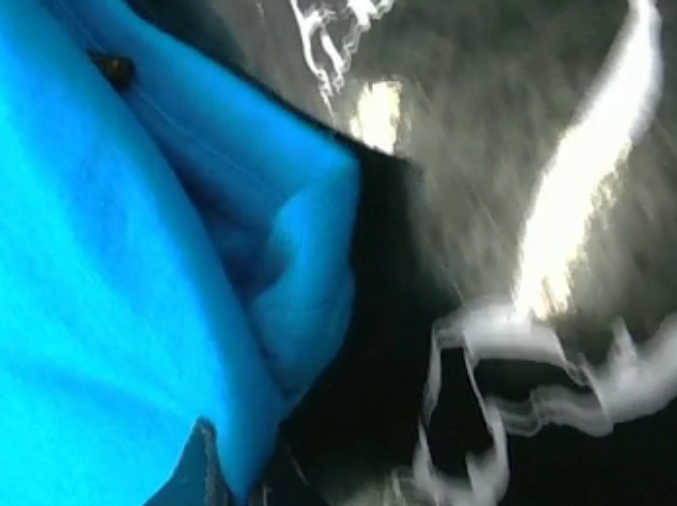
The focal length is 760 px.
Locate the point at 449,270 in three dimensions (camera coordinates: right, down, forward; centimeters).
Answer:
(1.6, 0.3, 11.8)

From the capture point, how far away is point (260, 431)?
12.1 centimetres

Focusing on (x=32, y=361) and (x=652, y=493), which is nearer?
(x=652, y=493)

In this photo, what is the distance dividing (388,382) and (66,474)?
0.09m

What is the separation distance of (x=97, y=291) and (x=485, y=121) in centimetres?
7.9

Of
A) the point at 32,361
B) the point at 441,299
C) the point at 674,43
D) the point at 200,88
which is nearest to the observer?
the point at 674,43

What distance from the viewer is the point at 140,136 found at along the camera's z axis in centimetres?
13.8

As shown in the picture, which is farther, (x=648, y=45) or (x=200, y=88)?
(x=200, y=88)

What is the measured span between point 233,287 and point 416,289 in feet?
0.11

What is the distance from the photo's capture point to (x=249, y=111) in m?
0.14

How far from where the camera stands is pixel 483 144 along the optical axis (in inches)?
4.34

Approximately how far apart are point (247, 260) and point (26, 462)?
102mm

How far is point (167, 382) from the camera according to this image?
0.14 m

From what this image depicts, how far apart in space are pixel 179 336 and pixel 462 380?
0.05 m

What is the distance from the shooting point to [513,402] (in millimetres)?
114

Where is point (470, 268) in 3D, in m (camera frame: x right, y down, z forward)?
(0.019, 0.003, 0.115)

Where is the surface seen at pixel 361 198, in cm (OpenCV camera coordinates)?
(0.4, -0.9, 12.7)

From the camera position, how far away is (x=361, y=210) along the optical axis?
12.8 centimetres

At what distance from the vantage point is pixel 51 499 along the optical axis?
0.18 m

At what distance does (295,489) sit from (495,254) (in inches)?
1.71

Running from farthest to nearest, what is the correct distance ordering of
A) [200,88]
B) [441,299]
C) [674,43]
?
[200,88] > [441,299] > [674,43]

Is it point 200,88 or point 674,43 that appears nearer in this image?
point 674,43

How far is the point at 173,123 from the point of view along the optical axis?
0.478 feet
